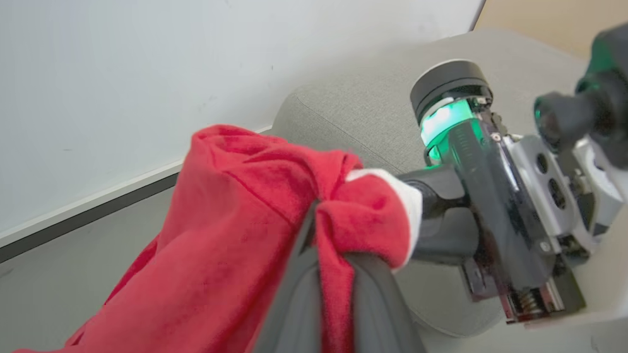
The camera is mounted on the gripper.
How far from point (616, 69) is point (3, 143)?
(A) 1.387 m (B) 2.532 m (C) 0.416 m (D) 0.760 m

D

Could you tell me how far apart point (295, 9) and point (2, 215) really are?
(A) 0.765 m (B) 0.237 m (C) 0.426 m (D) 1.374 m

A

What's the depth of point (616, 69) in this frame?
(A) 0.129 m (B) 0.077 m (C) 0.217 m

B

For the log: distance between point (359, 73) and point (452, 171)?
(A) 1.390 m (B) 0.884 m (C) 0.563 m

C

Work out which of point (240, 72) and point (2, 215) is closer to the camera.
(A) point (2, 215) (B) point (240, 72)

A

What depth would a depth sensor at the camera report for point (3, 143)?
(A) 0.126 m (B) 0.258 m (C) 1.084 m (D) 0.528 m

D

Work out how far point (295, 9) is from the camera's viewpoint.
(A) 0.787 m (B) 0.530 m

A

